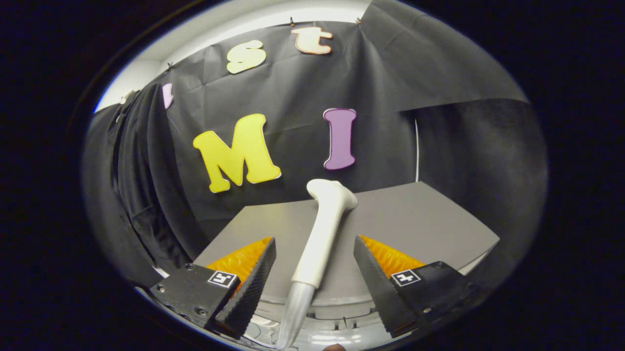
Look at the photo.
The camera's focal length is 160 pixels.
Input: how far away is the grey table at <420, 219> from the camera in this shot
(Unit: centimetres) Just the number.
Output: 23.7
Input: how far apart the white garment steamer at <326, 219> and the grey table at <420, 219>
(Unit: centimetres) Just the number.
Output: 18.2
Input: Can you measure point <390, 87> to point <222, 222>, in centimetres? Just the number.
Output: 107.7
Input: the depth at point <369, 188>, in centimetres? Just the number.
Output: 74.1
Input: What is the direct line distance between point <441, 160> and point <369, 188>, in centimetres? Just the number.
Output: 38.8
Input: The white garment steamer at <326, 219> is how far from the camera, in centimetres? Just the number.
Output: 21.5
Input: Estimate the distance between the camera and point <187, 162>. (Unit: centimetres) Just the number.
Output: 55.5
